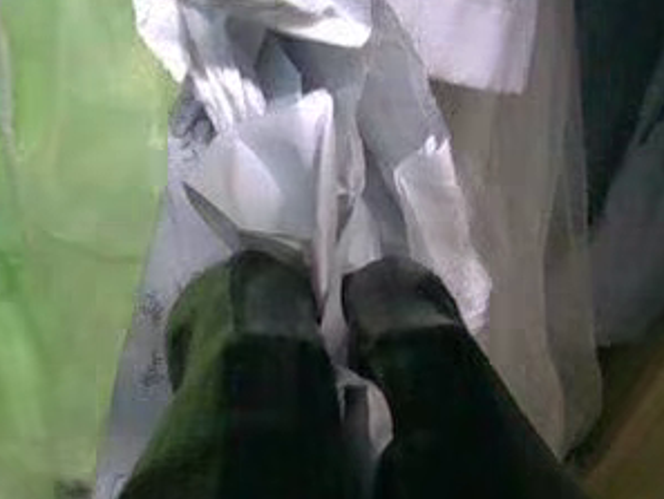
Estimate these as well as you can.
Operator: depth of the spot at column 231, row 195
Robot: 8.9 centimeters
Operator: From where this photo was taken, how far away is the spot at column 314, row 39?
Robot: 9.7 centimeters
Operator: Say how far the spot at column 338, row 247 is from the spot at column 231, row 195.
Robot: 1.2 centimeters
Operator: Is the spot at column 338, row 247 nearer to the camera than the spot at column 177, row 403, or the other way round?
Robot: the spot at column 177, row 403
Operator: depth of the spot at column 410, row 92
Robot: 10.2 centimeters
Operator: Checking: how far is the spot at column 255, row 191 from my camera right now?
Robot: 8.9 centimeters
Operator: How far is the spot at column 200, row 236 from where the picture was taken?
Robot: 9.4 centimeters
